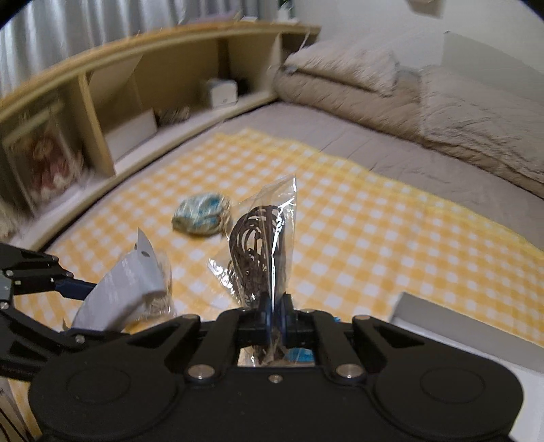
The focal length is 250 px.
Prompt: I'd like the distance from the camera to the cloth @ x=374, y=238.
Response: roughly 386 mm

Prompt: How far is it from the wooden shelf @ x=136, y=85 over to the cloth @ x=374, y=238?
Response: roughly 705 mm

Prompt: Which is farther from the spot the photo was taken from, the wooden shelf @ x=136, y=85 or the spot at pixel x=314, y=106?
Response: the spot at pixel x=314, y=106

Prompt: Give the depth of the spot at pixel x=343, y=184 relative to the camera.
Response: roughly 485 mm

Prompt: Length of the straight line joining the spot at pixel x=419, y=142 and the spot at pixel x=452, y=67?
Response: roughly 508 mm

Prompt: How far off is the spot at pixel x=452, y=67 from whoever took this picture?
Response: roughly 677 mm

